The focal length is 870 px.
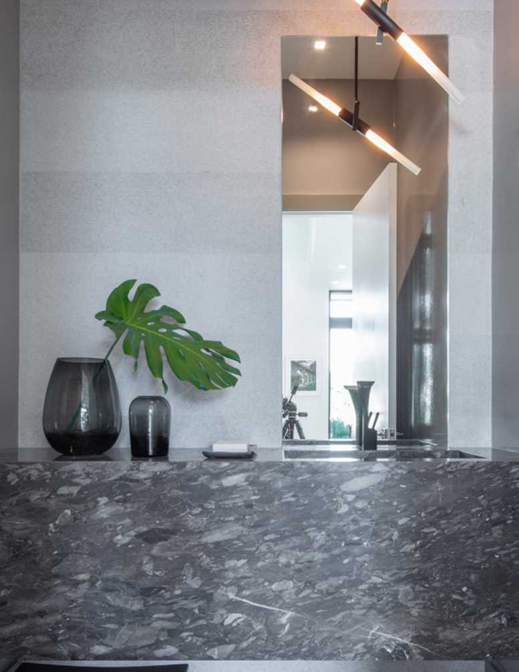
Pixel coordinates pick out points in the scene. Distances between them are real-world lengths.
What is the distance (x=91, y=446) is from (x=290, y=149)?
41.6 inches

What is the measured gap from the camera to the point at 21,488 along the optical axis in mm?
2191

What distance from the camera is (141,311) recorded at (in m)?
2.44

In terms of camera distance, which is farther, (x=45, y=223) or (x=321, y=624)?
(x=45, y=223)

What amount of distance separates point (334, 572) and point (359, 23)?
1617 millimetres

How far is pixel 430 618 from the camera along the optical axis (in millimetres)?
2193

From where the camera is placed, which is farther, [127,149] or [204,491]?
[127,149]

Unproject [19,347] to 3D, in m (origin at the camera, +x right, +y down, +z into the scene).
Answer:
(-0.73, 0.03, 2.66)

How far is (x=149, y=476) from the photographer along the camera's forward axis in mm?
2206

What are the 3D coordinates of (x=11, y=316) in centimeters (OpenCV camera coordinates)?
(-74, -6, 259)

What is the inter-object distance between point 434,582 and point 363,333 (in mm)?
775

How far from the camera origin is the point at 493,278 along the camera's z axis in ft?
8.62

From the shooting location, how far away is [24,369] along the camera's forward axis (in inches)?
105

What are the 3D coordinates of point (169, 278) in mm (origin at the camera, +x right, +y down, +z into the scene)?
(-276, -177, 2651)

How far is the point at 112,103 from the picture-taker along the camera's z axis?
264 centimetres

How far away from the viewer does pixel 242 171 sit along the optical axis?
2639 mm

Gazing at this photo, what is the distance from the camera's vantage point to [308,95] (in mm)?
2610

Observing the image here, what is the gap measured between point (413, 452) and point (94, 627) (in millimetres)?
1018

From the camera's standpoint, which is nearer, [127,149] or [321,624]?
[321,624]

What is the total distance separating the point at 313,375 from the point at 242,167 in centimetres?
67

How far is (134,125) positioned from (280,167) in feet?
1.54
